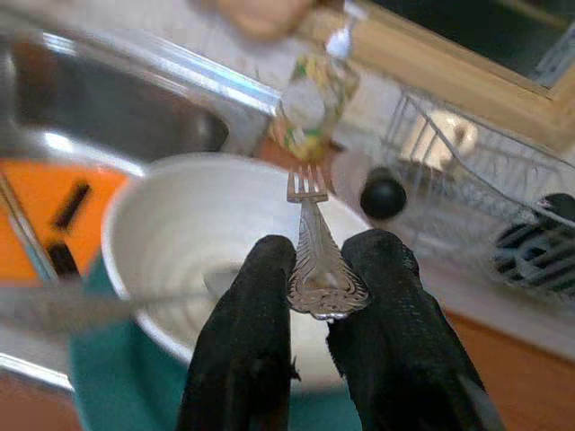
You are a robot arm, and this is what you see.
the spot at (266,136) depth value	19.5 in
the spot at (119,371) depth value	6.7 in
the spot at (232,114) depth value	19.7 in
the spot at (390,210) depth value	14.2 in
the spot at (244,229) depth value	10.3 in
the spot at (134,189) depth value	7.7 in
